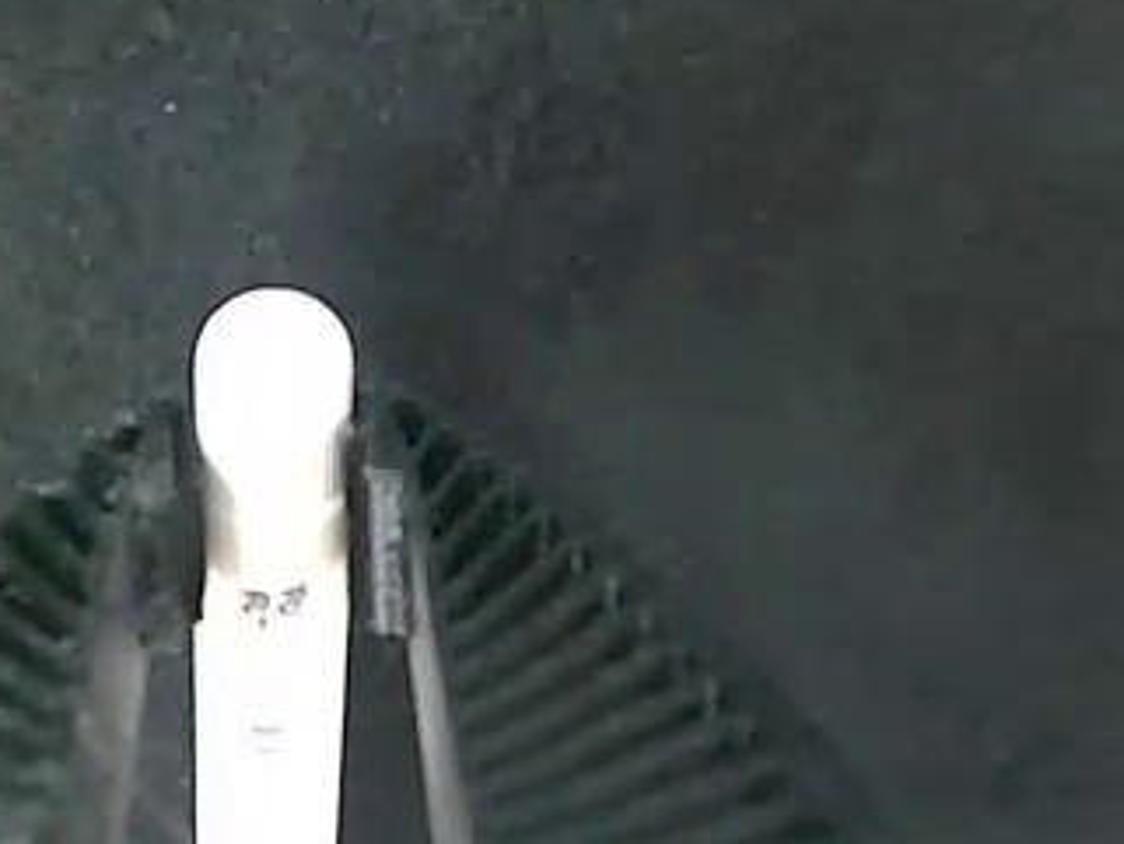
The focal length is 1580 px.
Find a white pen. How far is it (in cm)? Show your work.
Location: (271, 576)
Edge pixels: (194, 691), (344, 691)
Size in pixels = 344 - 194 = 150 px
Real size ≈ 1.3 cm
Distance = focal length * real size / size in pixels = 1580 * 1.3 / 150 = 13.7 cm
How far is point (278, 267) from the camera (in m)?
0.139
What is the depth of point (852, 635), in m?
0.156
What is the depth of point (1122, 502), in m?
0.153
